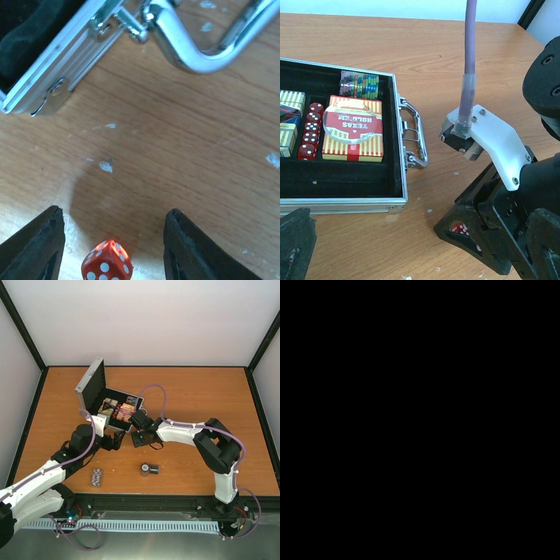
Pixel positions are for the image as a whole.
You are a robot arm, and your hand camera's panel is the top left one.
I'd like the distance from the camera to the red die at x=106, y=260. 3.4 inches
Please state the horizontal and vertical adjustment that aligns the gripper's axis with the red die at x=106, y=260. 0.2 inches left, 0.3 inches down
